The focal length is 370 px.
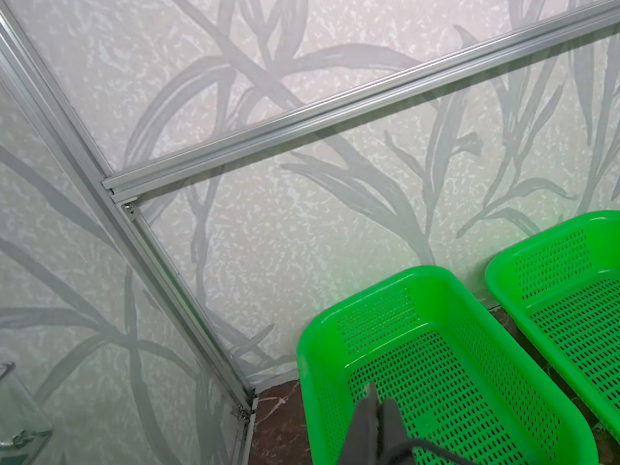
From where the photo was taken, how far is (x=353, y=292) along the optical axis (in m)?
0.64

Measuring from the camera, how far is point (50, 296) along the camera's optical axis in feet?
1.50

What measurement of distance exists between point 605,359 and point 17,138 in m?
0.76

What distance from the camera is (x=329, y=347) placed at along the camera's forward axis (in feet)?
1.99

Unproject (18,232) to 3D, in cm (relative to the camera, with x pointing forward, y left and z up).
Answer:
(44.5, 29.3, 0.2)

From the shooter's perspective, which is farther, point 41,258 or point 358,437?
point 41,258

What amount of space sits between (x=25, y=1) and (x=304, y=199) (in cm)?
37.8

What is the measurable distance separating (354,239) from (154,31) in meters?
0.37

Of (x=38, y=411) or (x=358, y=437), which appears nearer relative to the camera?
(x=358, y=437)

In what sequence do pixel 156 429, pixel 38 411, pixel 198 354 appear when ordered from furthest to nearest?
pixel 198 354
pixel 156 429
pixel 38 411

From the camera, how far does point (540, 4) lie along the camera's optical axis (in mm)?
430

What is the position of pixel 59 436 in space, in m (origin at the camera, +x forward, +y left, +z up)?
(0.422, 0.236, -0.184)

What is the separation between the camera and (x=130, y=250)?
56.9cm

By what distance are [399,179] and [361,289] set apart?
196 millimetres

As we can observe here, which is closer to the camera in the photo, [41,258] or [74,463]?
[74,463]

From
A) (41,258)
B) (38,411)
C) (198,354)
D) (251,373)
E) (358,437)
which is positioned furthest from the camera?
(251,373)

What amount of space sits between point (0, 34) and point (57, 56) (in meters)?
0.05

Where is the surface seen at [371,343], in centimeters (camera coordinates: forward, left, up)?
(62.2, -10.9, -17.5)

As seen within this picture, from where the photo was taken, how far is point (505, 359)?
423 mm

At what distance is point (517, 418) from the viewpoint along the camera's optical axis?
1.382ft

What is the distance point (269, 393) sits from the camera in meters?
0.67

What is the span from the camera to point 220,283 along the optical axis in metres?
0.63

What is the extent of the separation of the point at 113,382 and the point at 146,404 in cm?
5.6
